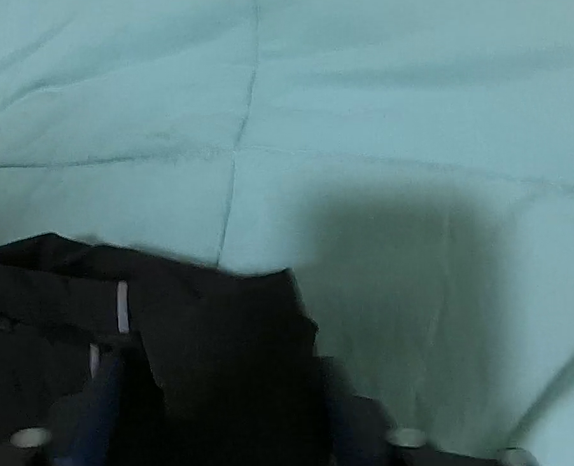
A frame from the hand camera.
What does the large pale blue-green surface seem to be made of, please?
It seems to be made of stitched fabric.
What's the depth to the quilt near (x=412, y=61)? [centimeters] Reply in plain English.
The depth is 17.9 cm.
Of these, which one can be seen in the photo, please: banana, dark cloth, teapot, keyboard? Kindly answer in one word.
Cloth
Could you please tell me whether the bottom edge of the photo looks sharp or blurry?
It looks blurry along the bottom edge.
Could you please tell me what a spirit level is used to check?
Whether a surface is level
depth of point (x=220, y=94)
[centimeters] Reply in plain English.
Maybe 19.6 cm.
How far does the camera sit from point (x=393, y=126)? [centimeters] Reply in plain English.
Close to 17.2 cm.
